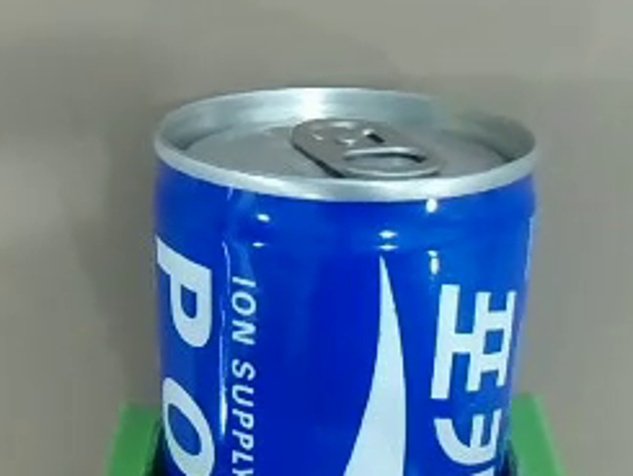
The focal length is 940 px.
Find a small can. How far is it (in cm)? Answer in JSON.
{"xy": [342, 228], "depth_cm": 10.3}
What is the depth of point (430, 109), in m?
0.136
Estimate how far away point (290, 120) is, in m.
0.136
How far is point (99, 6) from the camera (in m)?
0.148
